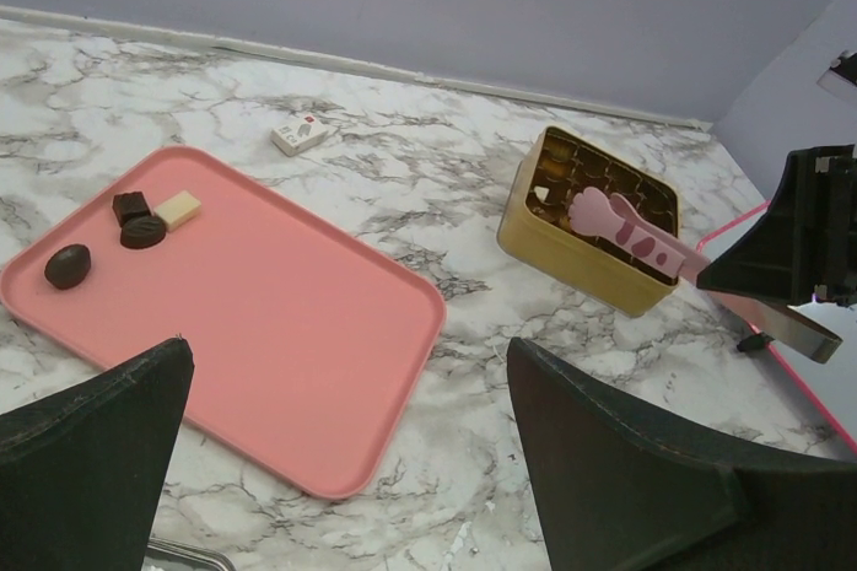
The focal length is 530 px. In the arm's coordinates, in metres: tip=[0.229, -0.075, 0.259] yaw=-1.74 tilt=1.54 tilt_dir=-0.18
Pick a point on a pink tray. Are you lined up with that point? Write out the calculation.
Pink tray: pixel (308, 319)
Going straight down, the gripper lands at: (250, 544)
Gap right in the image ≈ 0.025 m
Gap up in the image ≈ 0.173 m
Image right, in the arm's axes = (cos(yaw), sin(yaw)) = (cos(-1.74), sin(-1.74)) = (-0.168, -0.986)
Image up, in the arm's axes = (-sin(yaw), cos(yaw)) = (0.986, -0.168)
Move = gap right * image right + gap up * image up = 0.025 * (-0.168, -0.986) + 0.173 * (0.986, -0.168) = (0.166, -0.054) m
New position = tip + move = (0.229, -0.075) + (0.166, -0.054) = (0.395, -0.129) m
Distance to move = sqrt(0.166^2 + (-0.054)^2) = 0.175 m
Lined up (within 0.02 m)? 0.175 >= 0.02, so no
